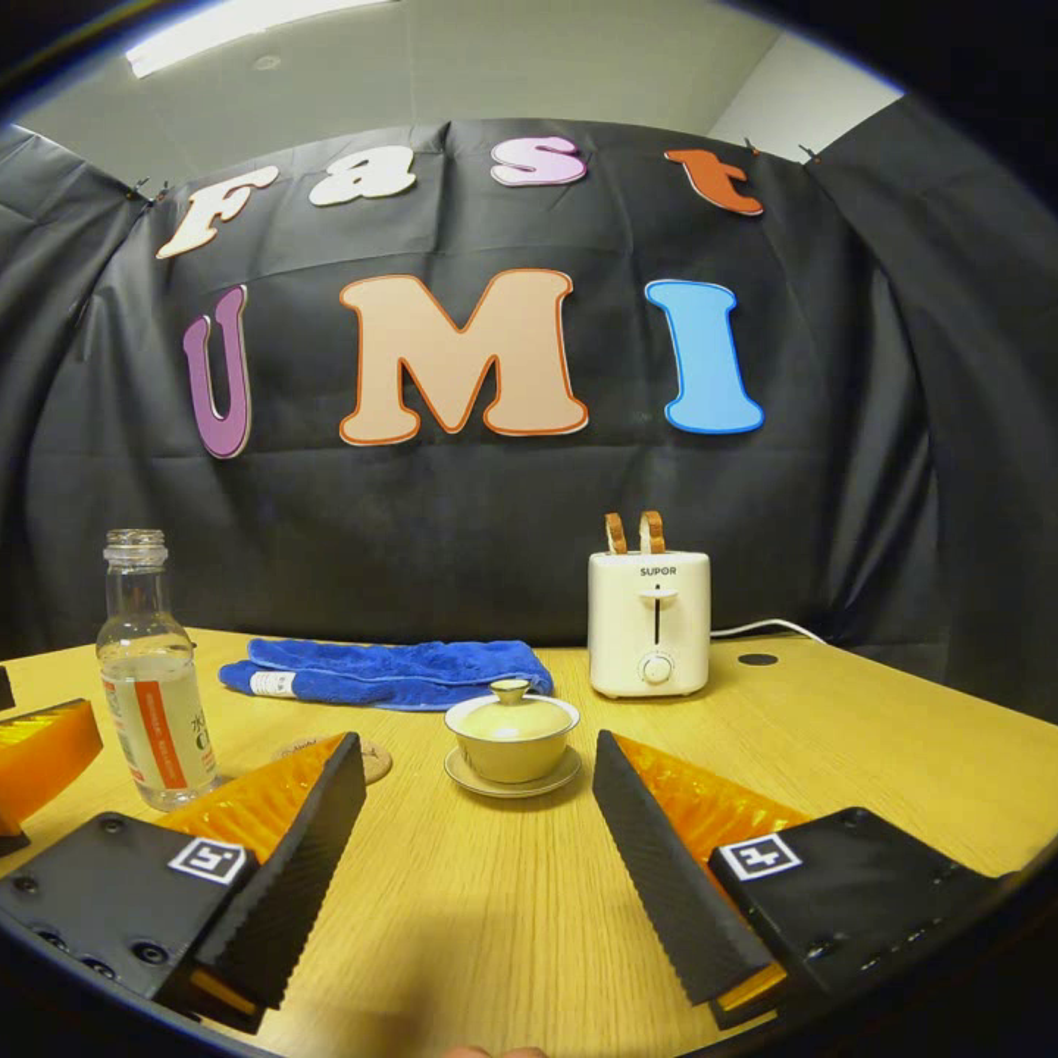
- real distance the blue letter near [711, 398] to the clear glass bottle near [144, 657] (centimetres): 77
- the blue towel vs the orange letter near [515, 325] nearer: blue towel
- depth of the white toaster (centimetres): 45
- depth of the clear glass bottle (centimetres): 21
